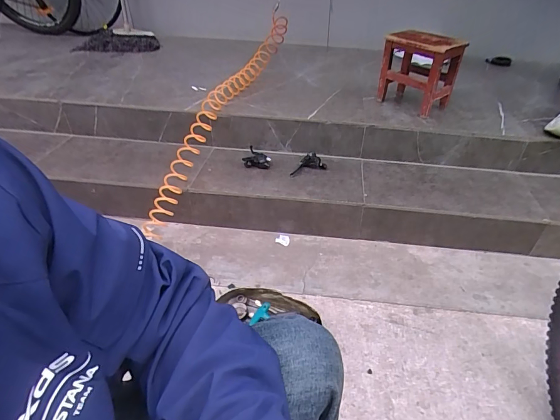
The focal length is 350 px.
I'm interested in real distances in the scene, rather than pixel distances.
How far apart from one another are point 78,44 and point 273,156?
1.559 metres

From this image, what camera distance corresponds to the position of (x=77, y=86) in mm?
1595

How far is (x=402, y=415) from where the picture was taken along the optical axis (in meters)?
0.777

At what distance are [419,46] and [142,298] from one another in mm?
1015

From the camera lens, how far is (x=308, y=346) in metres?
0.366

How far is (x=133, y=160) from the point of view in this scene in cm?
140.5

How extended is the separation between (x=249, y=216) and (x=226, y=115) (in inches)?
17.07

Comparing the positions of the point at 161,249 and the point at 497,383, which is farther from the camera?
the point at 497,383

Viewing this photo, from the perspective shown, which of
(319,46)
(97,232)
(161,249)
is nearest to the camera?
(97,232)

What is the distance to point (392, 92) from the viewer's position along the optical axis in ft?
4.423

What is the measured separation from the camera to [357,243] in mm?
1196

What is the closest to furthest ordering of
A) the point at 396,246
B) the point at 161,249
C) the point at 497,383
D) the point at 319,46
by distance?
the point at 161,249 → the point at 497,383 → the point at 396,246 → the point at 319,46

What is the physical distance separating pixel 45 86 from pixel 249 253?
3.927 ft

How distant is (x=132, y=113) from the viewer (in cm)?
143.7

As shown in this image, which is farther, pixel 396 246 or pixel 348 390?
pixel 396 246

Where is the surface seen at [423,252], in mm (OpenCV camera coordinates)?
(480, 141, 1142)

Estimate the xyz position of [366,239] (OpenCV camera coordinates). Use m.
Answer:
(0.301, 0.103, 1.199)

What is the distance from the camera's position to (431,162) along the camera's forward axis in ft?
4.088

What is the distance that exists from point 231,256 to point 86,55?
1.571 meters

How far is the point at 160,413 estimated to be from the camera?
277 mm

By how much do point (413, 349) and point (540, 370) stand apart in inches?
11.84

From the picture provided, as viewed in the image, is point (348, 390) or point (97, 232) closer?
point (97, 232)

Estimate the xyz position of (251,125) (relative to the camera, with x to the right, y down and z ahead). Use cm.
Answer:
(-11.0, -32.9, 138.0)
